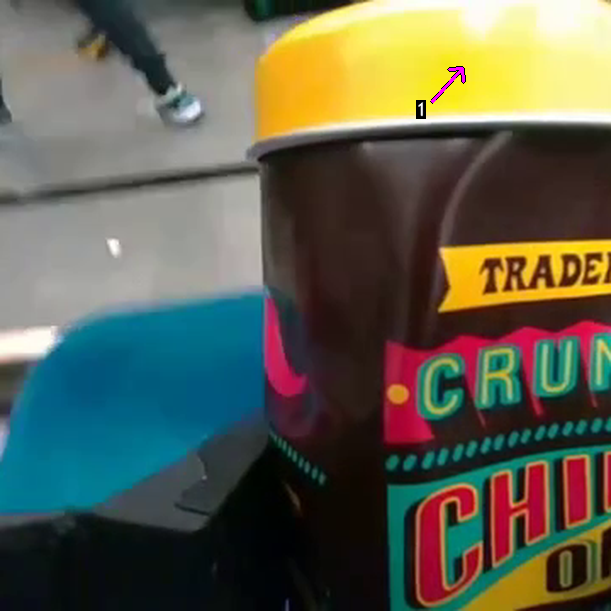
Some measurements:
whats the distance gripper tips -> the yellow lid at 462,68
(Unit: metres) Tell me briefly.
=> It's 0.068 m.
